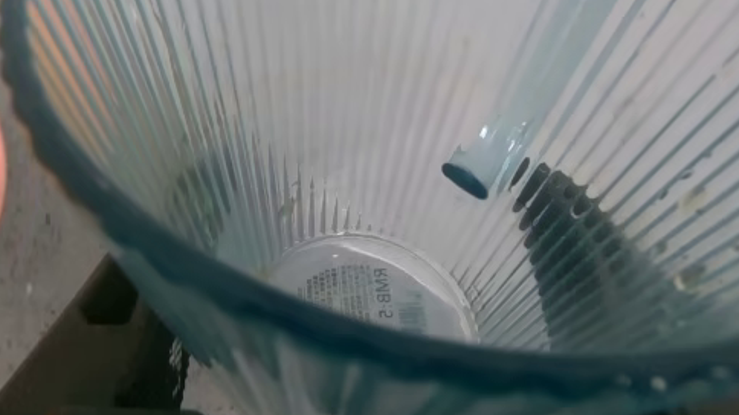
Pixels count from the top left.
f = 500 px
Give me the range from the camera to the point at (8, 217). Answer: 21.0 centimetres.
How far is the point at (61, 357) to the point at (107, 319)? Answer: 1.0 centimetres.
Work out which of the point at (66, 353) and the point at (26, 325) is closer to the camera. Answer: The point at (66, 353).
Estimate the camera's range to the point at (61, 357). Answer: 6.8 centimetres.
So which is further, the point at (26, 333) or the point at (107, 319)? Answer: The point at (26, 333).
